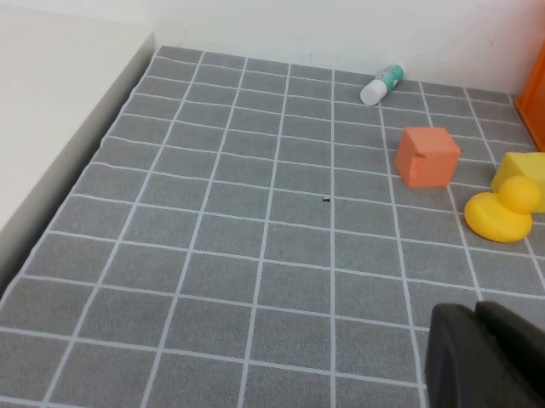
Let me know the depth of the spot at <269, 361>. (Unit: inches)

about 11.3 inches

What's the camera depth reading for the spot at <318, 297>? (Unit: inches)

about 12.9 inches

Is the camera closer to the spot at <174, 243> than to the spot at <444, 144>?

yes

The spot at <297, 223> nearer to the lens than the spot at <348, 374>?

no

Looking at this photo, what's the depth of the spot at <126, 92>? (Unit: inches)

about 20.0 inches

Give an estimate of the distance between the spot at <174, 243> and the spot at <444, 144>. (Unit: inches)

about 8.9 inches

